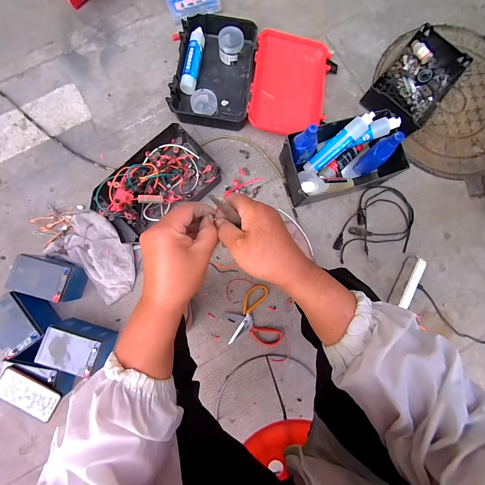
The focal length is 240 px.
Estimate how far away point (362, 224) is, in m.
0.754
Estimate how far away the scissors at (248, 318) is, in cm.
73.9
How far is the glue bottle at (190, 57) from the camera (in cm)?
81.3
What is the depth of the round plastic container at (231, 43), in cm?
82.0
